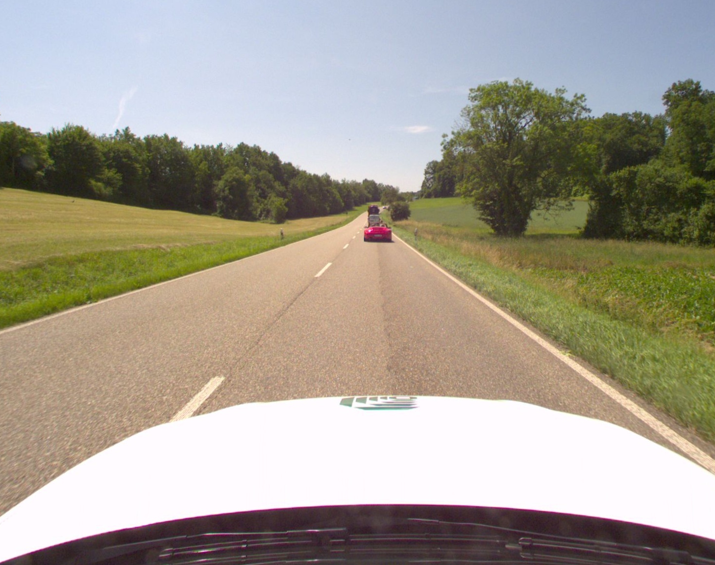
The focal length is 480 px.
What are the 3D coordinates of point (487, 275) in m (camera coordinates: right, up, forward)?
(3.29, 0.19, 11.85)

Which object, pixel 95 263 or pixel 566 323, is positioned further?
pixel 95 263

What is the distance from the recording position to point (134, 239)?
19.2 meters

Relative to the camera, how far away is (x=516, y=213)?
58472mm

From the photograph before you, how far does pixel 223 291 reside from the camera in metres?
10.2

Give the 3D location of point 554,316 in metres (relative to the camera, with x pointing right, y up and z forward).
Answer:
(2.81, -0.46, 6.79)

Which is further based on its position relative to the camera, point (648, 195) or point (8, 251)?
point (648, 195)

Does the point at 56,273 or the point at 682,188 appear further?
the point at 682,188

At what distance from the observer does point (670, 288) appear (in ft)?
61.1

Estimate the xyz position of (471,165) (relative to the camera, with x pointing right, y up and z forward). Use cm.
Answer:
(1344, 1355, 5389)

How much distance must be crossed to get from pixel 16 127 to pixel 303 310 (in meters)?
94.2

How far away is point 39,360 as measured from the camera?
17.8ft

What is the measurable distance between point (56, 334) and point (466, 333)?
5.39 metres

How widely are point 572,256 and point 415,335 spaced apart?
2874cm

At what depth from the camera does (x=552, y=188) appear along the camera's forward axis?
5668 cm

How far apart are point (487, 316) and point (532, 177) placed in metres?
54.5

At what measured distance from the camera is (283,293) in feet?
32.4

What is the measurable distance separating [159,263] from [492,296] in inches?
467

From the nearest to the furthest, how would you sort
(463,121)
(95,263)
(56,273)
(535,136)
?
(56,273) < (95,263) < (535,136) < (463,121)

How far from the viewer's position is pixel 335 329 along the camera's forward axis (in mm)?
6817

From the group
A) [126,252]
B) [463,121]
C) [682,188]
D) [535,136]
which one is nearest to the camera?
[126,252]

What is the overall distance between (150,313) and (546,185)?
55.7 metres

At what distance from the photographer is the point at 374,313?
7734 mm
